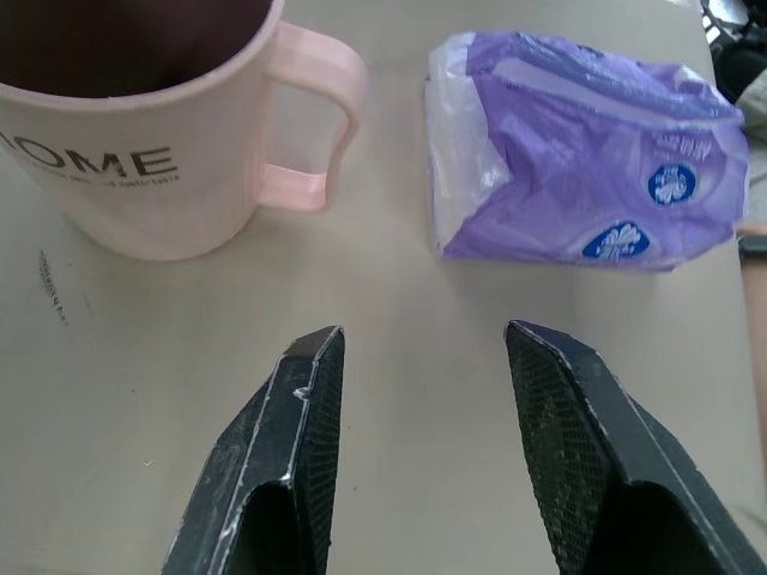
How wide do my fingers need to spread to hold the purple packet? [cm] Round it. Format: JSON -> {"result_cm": 9}
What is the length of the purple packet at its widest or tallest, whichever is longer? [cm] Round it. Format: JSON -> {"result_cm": 13}
